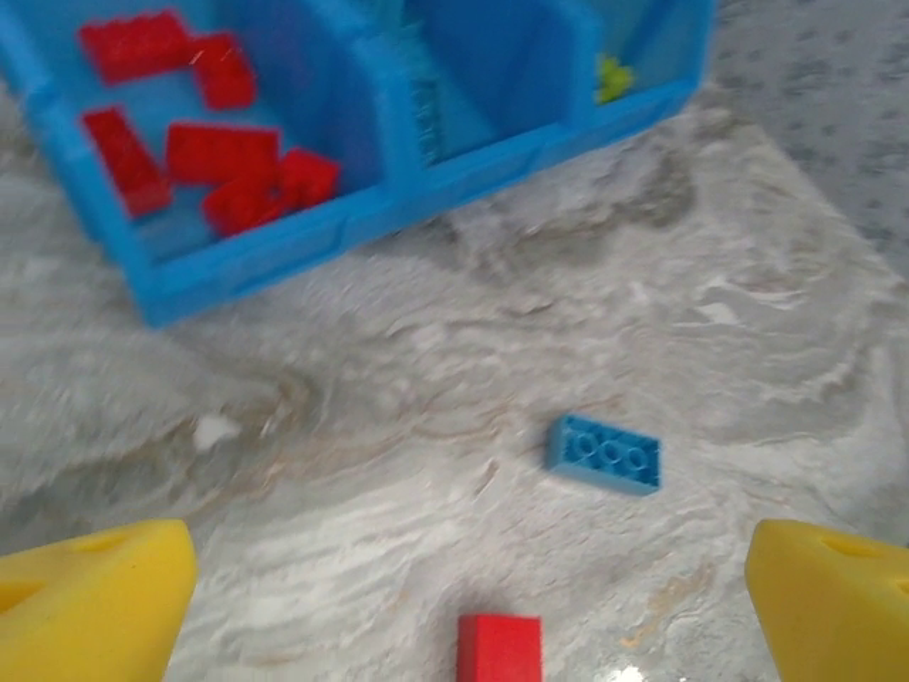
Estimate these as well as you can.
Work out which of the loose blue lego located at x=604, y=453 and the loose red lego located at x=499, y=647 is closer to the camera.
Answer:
The loose red lego.
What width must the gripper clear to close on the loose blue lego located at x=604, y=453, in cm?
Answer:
3.5cm.
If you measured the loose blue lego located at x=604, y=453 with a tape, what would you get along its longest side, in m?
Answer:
0.068m.
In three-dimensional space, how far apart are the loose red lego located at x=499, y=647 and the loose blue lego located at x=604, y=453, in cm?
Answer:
12.1cm.
